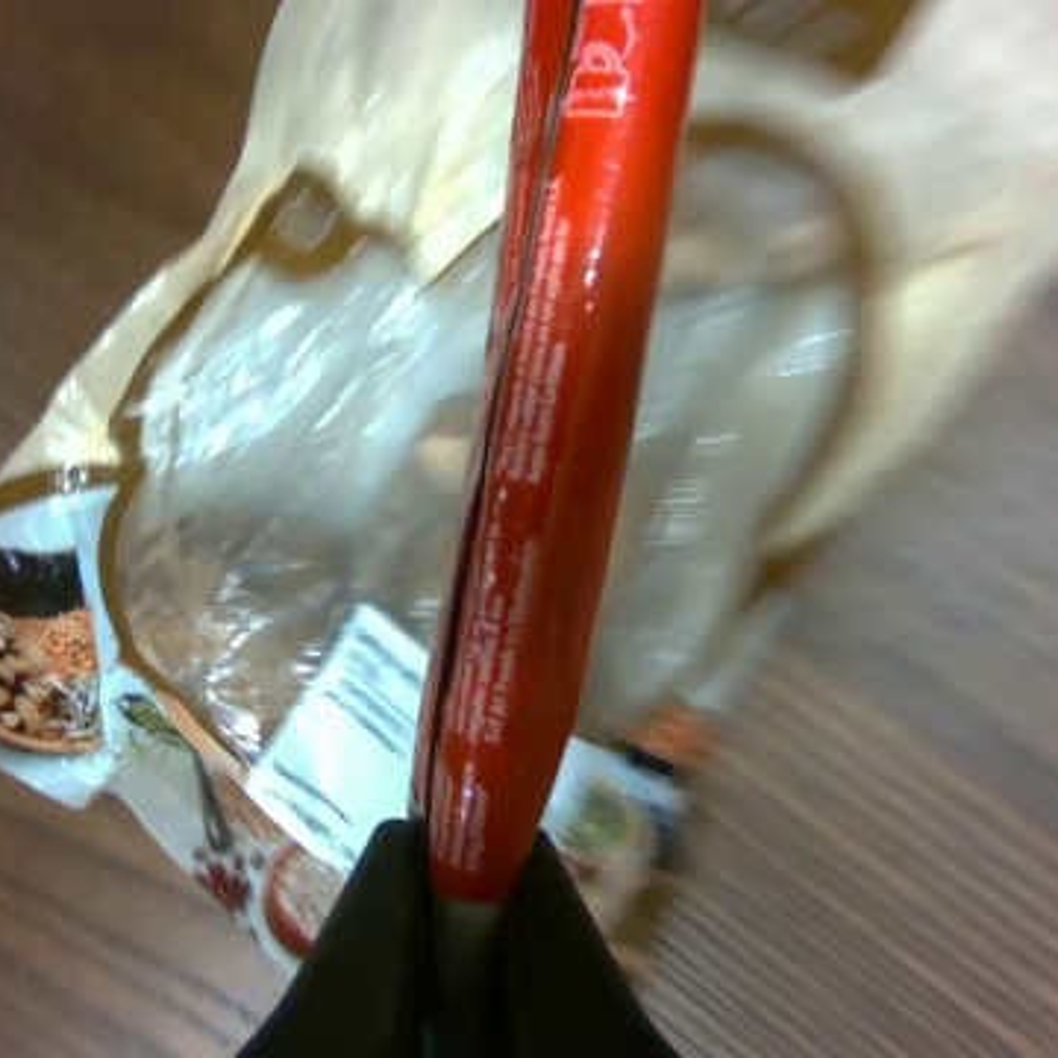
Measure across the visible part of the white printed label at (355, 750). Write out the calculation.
Physical size ≈ 3.8 cm
Edge pixels: (298, 841), (420, 647)
Apparent size = √((420 − 298)² + (841 − 647)²) = 229 px
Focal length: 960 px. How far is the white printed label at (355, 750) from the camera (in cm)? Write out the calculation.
Distance = focal length × physical size ÷ apparent size = 960 × 3.8 ÷ 229 = 15.9 cm
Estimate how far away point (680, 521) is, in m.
0.16
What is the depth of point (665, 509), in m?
0.16
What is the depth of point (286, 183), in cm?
18.3
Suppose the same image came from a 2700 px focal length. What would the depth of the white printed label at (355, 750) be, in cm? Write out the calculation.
Distance = focal length × physical size ÷ apparent size = 2700 × 3.8 ÷ 229 = 44.8 cm
